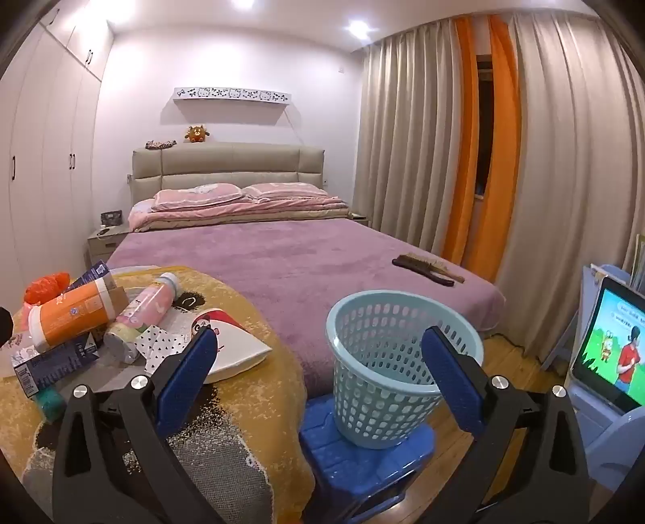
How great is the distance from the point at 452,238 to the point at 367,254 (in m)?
0.95

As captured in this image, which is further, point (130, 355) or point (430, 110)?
point (430, 110)

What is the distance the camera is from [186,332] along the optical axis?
0.28 meters

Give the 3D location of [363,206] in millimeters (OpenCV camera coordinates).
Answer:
(452, -618, 2685)

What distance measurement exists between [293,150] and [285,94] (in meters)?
0.62

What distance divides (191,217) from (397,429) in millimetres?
1594

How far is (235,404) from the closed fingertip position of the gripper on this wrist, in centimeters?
14.8

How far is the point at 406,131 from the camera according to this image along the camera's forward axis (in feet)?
6.39

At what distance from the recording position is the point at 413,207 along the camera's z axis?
2.01 meters

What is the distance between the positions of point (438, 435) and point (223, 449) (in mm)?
1022

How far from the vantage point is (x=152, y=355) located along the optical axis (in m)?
0.22

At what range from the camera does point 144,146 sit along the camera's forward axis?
1.65 m

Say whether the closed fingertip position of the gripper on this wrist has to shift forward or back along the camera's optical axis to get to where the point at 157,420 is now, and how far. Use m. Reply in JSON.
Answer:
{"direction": "back", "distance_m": 0.076}

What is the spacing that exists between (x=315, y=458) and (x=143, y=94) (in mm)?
2759

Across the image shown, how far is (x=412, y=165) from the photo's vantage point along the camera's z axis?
1962 mm

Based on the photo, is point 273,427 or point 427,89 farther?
point 427,89

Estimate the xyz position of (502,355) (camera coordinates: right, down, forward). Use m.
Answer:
(1.176, 0.611, 1.224)

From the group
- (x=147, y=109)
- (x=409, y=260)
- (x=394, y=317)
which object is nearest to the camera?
(x=394, y=317)

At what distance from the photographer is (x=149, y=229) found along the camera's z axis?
4.335ft

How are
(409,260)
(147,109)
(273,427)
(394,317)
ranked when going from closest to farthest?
(273,427) → (394,317) → (409,260) → (147,109)

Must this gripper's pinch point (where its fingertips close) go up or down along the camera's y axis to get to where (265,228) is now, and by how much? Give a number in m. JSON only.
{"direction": "up", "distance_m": 0.250}

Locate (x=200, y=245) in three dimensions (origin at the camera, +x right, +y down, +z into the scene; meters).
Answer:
(-0.616, -0.084, 1.152)

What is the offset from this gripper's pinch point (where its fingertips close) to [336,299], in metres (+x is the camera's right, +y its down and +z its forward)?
(0.044, 0.082, 0.653)

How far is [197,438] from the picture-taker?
15.6cm

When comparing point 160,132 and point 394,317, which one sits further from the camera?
point 160,132

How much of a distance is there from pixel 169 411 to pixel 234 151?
2310mm

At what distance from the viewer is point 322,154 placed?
2.42m
